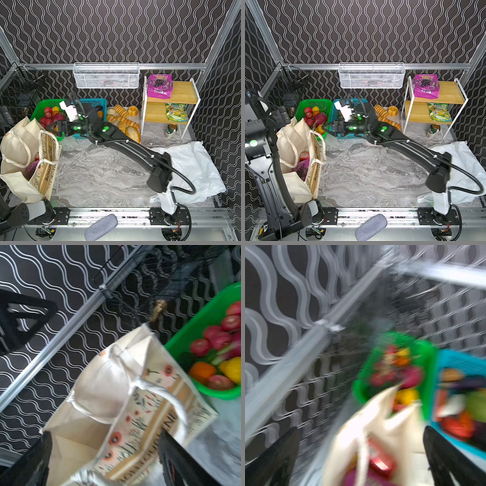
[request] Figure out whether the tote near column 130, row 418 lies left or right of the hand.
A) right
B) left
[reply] A
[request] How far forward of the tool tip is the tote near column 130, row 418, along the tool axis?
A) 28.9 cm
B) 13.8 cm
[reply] B
